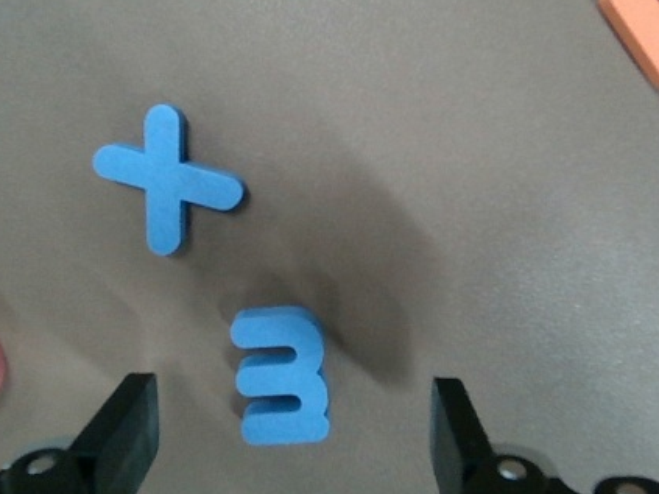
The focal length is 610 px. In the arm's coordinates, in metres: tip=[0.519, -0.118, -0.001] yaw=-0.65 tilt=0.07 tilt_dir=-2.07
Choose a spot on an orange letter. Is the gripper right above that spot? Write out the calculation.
Orange letter: pixel (650, 25)
Spot straight below the gripper: (294, 417)
Offset right in the image ≈ 0.089 m
Offset up in the image ≈ 0.103 m
Image right, in the arm's axes = (cos(yaw), sin(yaw)) = (cos(-0.65), sin(-0.65)) = (0.796, -0.605)
Image up, in the arm's axes = (-sin(yaw), cos(yaw)) = (0.605, 0.796)
Move = offset right × image right + offset up × image up = 0.089 × (0.796, -0.605) + 0.103 × (0.605, 0.796) = (0.133, 0.028) m
New position = tip + move = (0.519, -0.118) + (0.133, 0.028) = (0.652, -0.090) m
Length of the move = √(0.133² + 0.028²) = 0.136 m
Lined up (within 0.02 m)? 0.136 ≥ 0.02, so no
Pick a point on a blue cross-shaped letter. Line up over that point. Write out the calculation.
Blue cross-shaped letter: pixel (173, 183)
Spot straight below the gripper: (294, 417)
Offset right in the image ≈ -0.028 m
Offset up in the image ≈ 0.065 m
Image right, in the arm's axes = (cos(yaw), sin(yaw)) = (cos(-0.65), sin(-0.65)) = (0.796, -0.605)
Image up, in the arm's axes = (-sin(yaw), cos(yaw)) = (0.605, 0.796)
Move = offset right × image right + offset up × image up = -0.028 × (0.796, -0.605) + 0.065 × (0.605, 0.796) = (0.017, 0.069) m
New position = tip + move = (0.519, -0.118) + (0.017, 0.069) = (0.536, -0.049) m
Length of the move = √(0.017² + 0.069²) = 0.071 m
Lined up before moving (within 0.02 m)? 0.071 ≥ 0.02, so no
